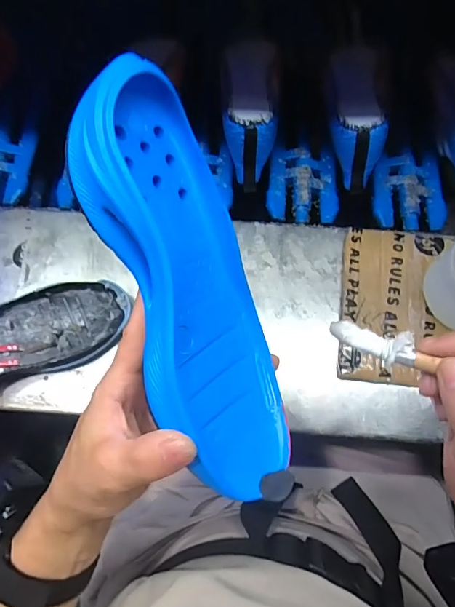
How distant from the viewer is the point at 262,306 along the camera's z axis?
462 mm

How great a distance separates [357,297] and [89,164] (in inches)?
13.08

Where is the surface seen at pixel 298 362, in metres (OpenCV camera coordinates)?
(0.076, 0.064, 0.442)

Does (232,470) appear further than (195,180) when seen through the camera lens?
No

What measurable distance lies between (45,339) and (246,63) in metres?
0.418

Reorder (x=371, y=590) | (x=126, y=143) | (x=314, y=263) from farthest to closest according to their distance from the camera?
1. (x=314, y=263)
2. (x=371, y=590)
3. (x=126, y=143)

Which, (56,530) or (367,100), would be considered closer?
(56,530)

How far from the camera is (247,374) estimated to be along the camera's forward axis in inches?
10.80

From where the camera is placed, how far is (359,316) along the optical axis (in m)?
0.449

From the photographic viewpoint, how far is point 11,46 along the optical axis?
0.627 m

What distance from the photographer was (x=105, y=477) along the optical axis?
0.745 feet

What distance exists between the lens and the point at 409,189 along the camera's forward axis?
54.4 centimetres

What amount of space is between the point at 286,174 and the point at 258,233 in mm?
121

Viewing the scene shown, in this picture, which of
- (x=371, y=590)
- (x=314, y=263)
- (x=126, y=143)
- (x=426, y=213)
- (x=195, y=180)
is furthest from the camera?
(x=426, y=213)

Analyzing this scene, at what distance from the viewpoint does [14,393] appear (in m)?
0.436

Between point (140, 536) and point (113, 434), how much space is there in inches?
11.33

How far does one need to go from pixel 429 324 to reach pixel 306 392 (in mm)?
155

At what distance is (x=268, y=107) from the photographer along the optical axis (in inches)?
19.30

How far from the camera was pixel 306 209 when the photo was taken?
538 mm

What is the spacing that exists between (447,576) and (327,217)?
0.397 m

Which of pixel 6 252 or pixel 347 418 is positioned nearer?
pixel 347 418

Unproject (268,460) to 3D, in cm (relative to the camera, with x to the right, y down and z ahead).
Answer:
(2.5, 9.6, 25.1)

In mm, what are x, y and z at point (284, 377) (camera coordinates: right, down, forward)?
(61, 79, 439)
